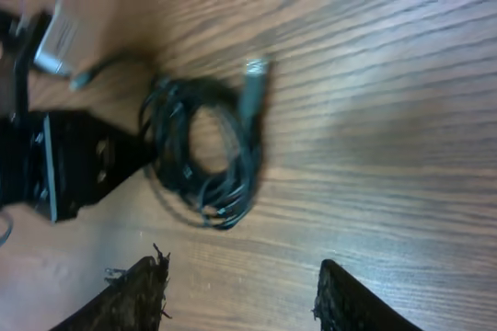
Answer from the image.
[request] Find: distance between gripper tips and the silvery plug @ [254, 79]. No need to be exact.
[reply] 166mm.
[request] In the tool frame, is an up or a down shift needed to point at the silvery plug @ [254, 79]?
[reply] Up.
